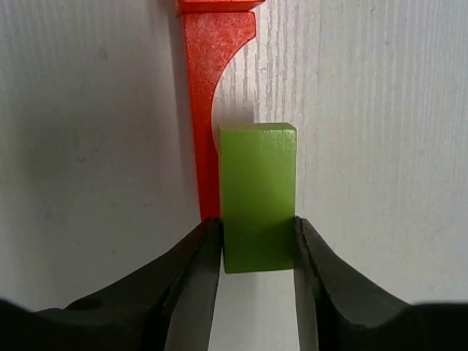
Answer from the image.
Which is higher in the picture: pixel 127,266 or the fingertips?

The fingertips.

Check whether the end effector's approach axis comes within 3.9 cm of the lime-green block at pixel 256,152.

Yes.

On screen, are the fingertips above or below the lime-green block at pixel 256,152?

Below.

